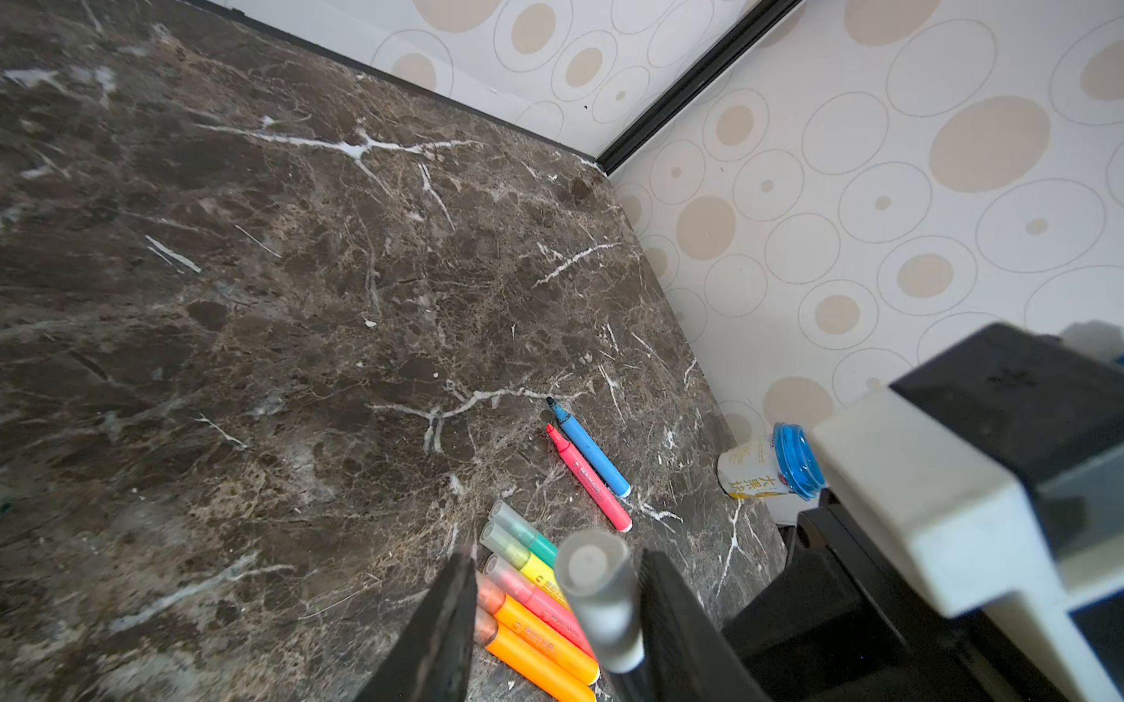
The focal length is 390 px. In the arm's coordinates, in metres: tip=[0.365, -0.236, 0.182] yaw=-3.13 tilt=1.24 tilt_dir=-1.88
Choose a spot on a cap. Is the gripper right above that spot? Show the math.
Cap: pixel (599, 601)
Going straight down, the gripper lands at: (557, 573)
Gap right in the picture ≈ -0.002 m
Gap up in the picture ≈ -0.007 m
Picture right, in the arm's axes = (cos(yaw), sin(yaw)) = (cos(-3.13), sin(-3.13)) = (-1.000, -0.012)
Picture up, in the arm's axes = (-sin(yaw), cos(yaw)) = (0.012, -1.000)
Move = gap right × picture right + gap up × picture up = -0.002 × (-1.000, -0.012) + (-0.007) × (0.012, -1.000) = (0.002, 0.007) m
Target = tip + move = (0.365, -0.236) + (0.002, 0.007) = (0.367, -0.229) m
Distance to move = √(0.002² + 0.007²) = 0.007 m
Lined up (within 0.02 m)? 0.007 < 0.02, so yes
